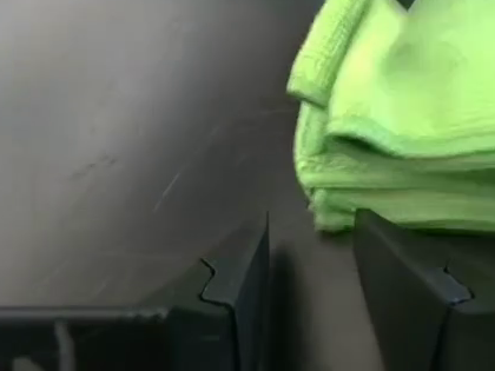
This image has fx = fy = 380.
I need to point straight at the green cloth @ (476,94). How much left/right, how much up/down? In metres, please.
0.041 m to the right and 0.038 m up to line up with the green cloth @ (476,94).

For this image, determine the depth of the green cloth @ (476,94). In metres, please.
It's 0.097 m away.

